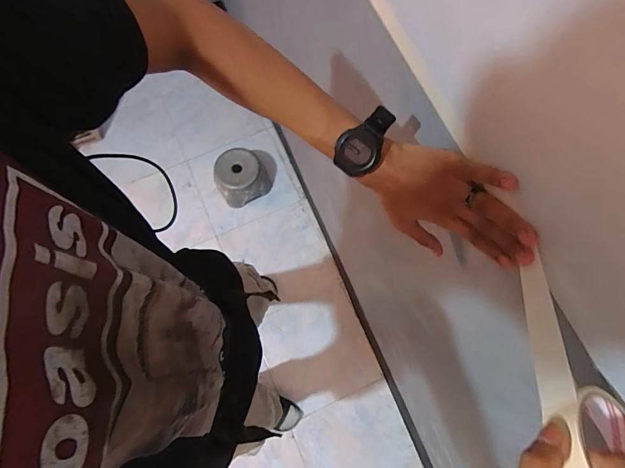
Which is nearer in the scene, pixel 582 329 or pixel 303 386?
pixel 582 329

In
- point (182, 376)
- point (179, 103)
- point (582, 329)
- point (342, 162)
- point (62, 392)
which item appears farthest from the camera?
point (179, 103)

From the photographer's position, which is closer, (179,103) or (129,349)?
(129,349)

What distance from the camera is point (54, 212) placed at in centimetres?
24.9

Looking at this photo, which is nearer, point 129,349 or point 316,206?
point 129,349

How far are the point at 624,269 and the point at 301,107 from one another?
311 mm

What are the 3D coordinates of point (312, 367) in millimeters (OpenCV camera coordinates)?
(-1, 498, 1349)

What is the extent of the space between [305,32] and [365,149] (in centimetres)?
93.8

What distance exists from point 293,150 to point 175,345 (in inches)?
49.75

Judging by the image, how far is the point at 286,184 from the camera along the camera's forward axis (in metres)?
1.52

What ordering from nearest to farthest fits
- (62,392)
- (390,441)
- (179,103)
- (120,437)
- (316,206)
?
(62,392), (120,437), (390,441), (316,206), (179,103)

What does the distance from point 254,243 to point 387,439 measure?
0.86 meters

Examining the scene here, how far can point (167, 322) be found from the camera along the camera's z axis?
339mm

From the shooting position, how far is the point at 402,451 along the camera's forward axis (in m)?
1.25

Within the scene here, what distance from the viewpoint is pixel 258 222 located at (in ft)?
4.88

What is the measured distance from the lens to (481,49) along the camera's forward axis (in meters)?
0.30

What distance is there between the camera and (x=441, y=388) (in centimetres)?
75.6

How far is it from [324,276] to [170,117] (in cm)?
102.4

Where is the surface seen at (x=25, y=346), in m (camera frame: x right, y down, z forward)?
(-0.161, 0.063, 0.203)

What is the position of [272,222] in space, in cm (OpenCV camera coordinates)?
(-16.6, -4.6, 148.6)

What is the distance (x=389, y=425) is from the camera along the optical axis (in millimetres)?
1260

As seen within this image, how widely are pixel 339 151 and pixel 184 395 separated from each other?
28.6 centimetres

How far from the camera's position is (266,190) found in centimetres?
151.7
